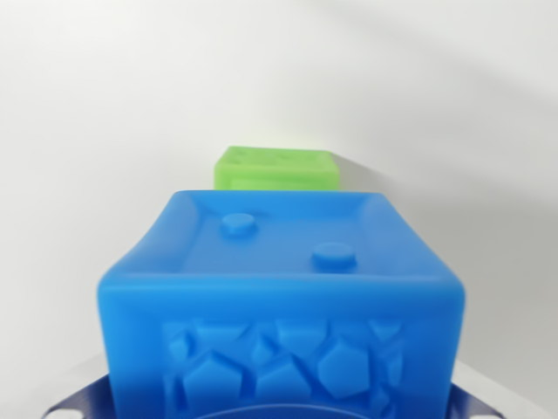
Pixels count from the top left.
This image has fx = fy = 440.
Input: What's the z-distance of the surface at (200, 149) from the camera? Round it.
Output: 0.24 meters.
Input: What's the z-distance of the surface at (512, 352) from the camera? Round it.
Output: 0.27 meters.
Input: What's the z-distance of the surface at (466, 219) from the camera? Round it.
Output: 0.24 meters.
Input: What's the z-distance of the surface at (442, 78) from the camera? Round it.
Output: 0.22 meters.
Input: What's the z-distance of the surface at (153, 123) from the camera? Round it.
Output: 0.23 meters.
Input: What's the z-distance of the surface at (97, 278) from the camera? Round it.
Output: 0.25 meters.
